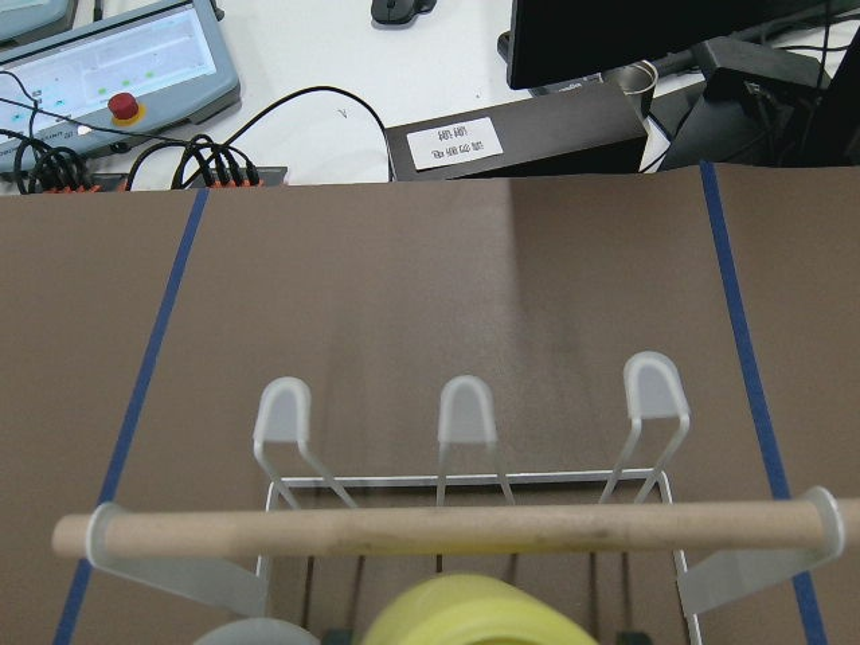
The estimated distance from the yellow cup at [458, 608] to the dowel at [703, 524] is 3.0 inches.
